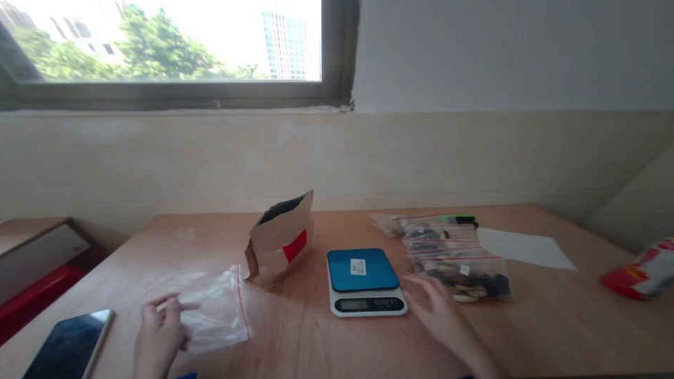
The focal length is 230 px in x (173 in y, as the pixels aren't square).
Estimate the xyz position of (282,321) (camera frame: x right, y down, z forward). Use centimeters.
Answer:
(-9.1, 29.9, 35.1)

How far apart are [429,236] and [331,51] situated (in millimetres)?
572

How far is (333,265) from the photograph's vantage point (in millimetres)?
453

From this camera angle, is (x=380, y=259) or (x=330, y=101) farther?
(x=330, y=101)

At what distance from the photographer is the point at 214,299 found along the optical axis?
328 mm

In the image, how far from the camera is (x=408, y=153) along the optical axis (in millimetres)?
623

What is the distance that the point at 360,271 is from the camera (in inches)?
17.19

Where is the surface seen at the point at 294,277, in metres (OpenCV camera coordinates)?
(-0.089, 0.249, 0.450)

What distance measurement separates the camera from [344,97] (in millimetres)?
548

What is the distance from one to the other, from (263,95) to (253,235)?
18.03 inches

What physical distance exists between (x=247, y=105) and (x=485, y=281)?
72.0 centimetres

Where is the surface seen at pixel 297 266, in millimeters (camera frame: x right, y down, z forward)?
(-90, 232, 483)

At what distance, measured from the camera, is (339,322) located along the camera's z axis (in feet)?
1.156

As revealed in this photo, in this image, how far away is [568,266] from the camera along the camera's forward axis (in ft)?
1.650

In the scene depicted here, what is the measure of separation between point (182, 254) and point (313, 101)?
577 millimetres

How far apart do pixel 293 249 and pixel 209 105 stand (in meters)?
0.465

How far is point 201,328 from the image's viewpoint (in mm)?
292

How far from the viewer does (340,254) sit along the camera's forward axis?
1.601 ft

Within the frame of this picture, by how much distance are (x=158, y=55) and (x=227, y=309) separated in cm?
532.6

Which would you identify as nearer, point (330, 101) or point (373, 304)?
point (373, 304)

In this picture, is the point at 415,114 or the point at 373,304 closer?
the point at 373,304
